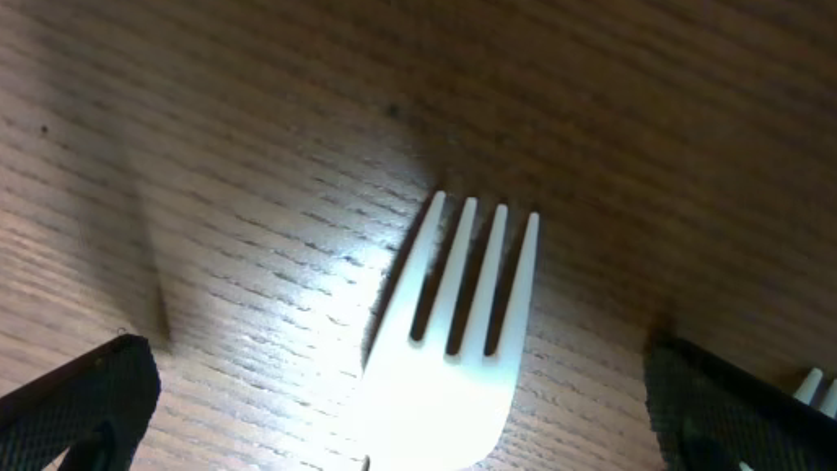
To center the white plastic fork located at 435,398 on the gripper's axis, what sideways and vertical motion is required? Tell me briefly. 0.9cm right and 0.8cm down to line up with the white plastic fork located at 435,398.
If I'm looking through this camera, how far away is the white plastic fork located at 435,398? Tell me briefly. The depth is 9.8cm.
